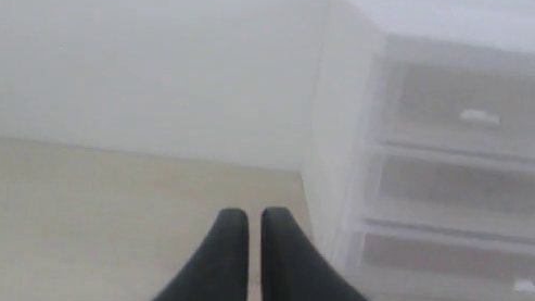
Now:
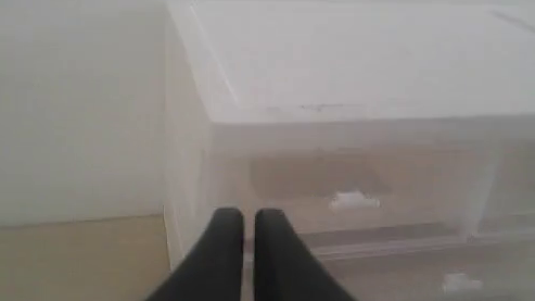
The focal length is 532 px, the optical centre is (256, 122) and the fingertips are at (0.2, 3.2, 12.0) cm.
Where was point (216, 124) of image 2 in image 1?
[389, 34]
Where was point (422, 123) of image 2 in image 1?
out of view
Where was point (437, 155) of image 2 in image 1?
out of view
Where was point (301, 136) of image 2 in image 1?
[449, 50]
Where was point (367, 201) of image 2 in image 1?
[489, 118]
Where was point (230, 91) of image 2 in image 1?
[395, 25]
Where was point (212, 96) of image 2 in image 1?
[382, 25]
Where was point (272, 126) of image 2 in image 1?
[430, 39]
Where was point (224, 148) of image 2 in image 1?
[392, 54]
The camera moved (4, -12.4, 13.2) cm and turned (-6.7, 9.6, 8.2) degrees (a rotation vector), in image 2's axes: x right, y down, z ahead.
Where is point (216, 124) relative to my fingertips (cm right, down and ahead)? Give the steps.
Same point in image 1: (389, 34)
Lens distortion: small
Without the rotation = (389, 34) rotated by (6.7, -9.6, -8.2) degrees = (282, -40)
Parallax in y = -40 - 124 = -164 px
Pixels from centre = -40 - 122 = -162 px
Depth = (focal length * move down - pixels from centre * move ahead) / parallax = (532 * (-12.4) - (-162) * 13.2) / (-164) = (-6596.8 - (-2138.4)) / (-164) = -4458.4 / (-164) = 27.2 cm
Right of the camera = (x - centre x) * depth / focal length = (216 - 256) * 27.2 / 532 = -2.0 cm
Down from the camera = (y - centre y) * depth / focal length = (124 - 122) * 27.2 / 532 = 0.1 cm
From the fingertips = (right, down, depth) - fingertips = (-2.0, 0.1, 27.2) - (0.2, 3.2, 12.0) = (-2.2, -3.1, 15.2) cm
Between the fingers? no
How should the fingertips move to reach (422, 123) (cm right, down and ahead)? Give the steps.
Same point in image 1: out of view, so can't triangulate
Estimated depth ≈ 29.8 cm
Right of the camera = (x - centre x) * depth / focal length = (422 - 256) * 29.8 / 532 = 9.3 cm
Down from the camera = (y - centre y) * depth / focal length = (123 - 122) * 29.8 / 532 = 0.1 cm
From the fingertips = (right, down, depth) - fingertips = (9.3, 0.1, 29.8) - (0.2, 3.2, 12.0) = (9.1, -3.1, 17.8) cm
Between the fingers? no
